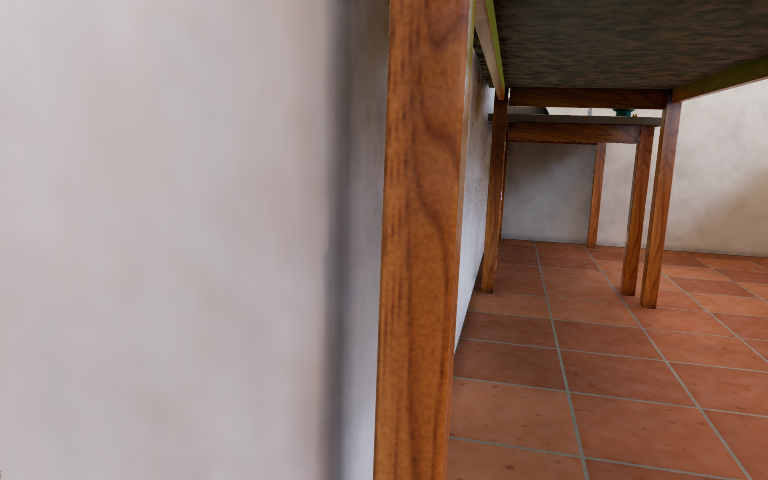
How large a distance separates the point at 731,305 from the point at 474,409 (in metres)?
1.472

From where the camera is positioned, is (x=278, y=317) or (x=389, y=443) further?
(x=389, y=443)

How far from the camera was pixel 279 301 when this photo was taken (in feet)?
0.988

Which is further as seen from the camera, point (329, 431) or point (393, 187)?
point (329, 431)

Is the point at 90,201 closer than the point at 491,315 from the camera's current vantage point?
Yes

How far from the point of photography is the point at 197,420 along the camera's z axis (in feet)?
0.744

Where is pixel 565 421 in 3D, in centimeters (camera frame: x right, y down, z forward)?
(38.5, 38.5, 118.0)

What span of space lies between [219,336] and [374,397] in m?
0.344

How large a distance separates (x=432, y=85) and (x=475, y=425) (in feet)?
3.109

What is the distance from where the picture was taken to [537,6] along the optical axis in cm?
88.2

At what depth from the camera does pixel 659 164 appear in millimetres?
1973

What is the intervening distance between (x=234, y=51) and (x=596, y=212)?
129.35 inches

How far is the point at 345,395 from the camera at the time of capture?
44.9 centimetres

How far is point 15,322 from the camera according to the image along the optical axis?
0.138m

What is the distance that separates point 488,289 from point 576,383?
0.824 m

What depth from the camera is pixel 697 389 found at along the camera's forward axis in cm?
136.6

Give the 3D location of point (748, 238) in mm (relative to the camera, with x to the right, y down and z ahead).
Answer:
(2087, -9, 3186)

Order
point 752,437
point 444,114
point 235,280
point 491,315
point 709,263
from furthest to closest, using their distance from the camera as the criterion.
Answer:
point 709,263
point 491,315
point 752,437
point 444,114
point 235,280

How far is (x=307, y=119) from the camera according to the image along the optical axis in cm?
32.2

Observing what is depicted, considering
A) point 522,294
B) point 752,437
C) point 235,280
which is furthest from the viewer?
point 522,294

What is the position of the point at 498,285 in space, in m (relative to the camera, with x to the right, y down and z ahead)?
(0.477, 0.190, 2.319)

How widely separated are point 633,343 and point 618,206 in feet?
6.015

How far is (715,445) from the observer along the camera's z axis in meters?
1.106
